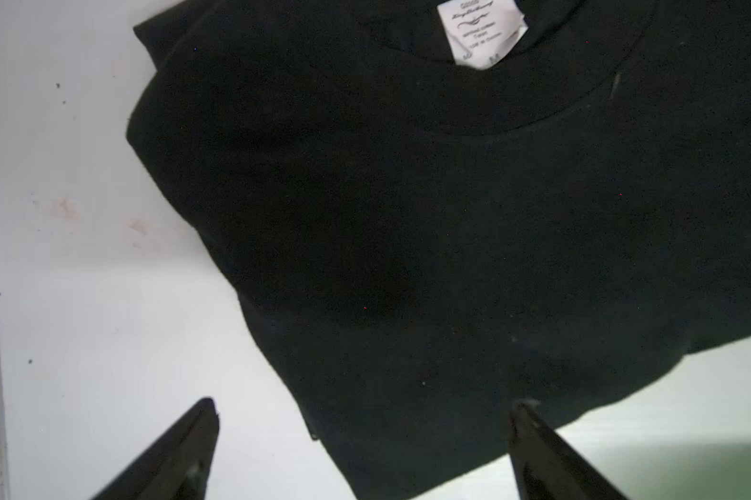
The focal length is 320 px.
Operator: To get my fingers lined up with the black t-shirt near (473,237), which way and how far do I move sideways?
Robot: right by 4.7 centimetres
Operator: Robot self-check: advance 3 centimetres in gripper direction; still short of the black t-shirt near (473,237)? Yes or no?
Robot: yes
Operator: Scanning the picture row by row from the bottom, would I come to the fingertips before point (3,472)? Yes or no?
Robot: no
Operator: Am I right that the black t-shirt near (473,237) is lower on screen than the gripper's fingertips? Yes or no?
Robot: no
